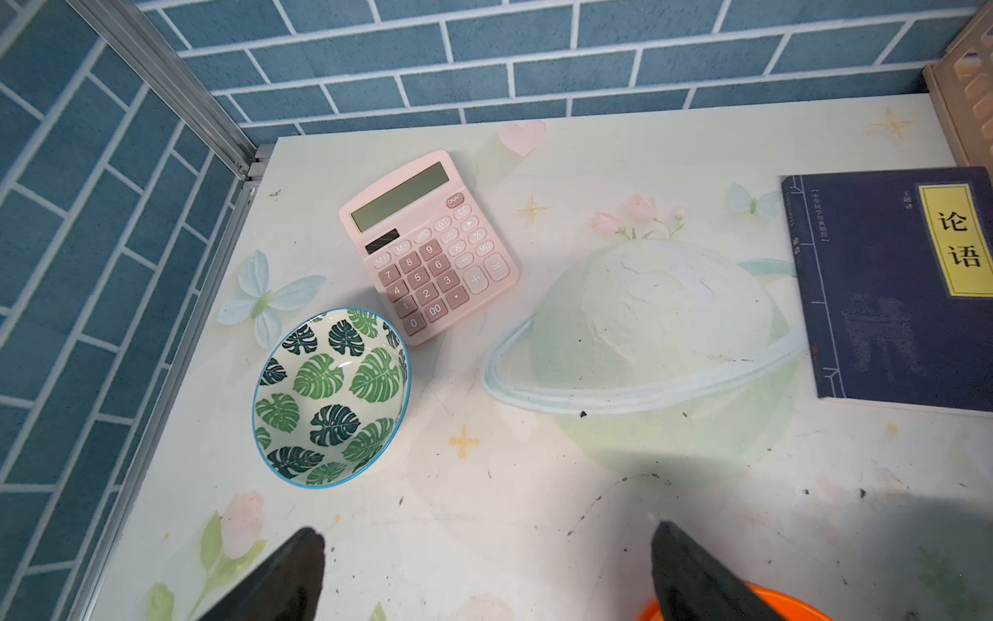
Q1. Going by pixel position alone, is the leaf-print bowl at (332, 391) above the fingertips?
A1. Yes.

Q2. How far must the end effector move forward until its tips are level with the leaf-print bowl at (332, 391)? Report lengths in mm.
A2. 181 millimetres.

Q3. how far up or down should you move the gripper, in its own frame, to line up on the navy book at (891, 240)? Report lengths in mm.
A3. 26 millimetres up.

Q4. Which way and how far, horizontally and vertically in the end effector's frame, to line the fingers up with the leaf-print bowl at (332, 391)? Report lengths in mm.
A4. 130 millimetres left, 88 millimetres down.

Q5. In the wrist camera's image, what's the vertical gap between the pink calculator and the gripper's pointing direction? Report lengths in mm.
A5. 2 millimetres up.

